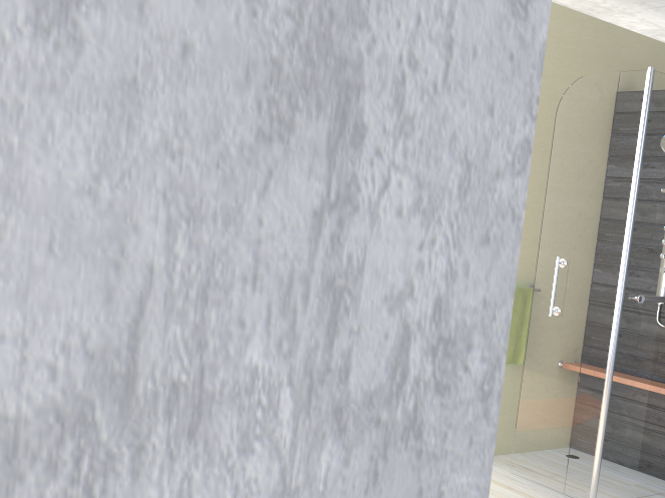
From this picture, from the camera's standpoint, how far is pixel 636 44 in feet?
17.2

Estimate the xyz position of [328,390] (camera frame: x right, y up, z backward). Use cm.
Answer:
(0, -4, -25)

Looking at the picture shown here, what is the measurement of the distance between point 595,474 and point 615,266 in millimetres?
989

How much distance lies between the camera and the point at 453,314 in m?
0.27

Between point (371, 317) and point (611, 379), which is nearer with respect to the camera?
point (371, 317)

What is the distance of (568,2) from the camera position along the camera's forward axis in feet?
18.8

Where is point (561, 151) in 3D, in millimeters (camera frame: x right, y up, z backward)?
(1142, 486, -4411)

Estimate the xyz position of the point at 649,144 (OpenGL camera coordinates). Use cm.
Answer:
(146, 48, -406)

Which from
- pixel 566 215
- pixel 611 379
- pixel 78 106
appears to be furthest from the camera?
pixel 566 215

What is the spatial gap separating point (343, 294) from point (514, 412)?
16.1 feet

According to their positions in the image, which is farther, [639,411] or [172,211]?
[639,411]

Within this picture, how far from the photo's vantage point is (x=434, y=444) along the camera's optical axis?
27cm

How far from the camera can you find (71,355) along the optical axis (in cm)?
21

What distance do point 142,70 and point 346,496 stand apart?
131mm

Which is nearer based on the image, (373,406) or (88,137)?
(88,137)

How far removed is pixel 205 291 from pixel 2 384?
0.17ft

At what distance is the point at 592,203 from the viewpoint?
423 cm

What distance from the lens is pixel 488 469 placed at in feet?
0.95

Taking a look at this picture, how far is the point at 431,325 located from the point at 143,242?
10 cm

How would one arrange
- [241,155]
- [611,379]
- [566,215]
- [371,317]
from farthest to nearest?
[566,215], [611,379], [371,317], [241,155]

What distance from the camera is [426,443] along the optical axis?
0.27 meters

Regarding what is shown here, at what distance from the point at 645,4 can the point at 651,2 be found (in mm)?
65

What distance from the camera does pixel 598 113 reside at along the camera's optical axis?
13.9ft
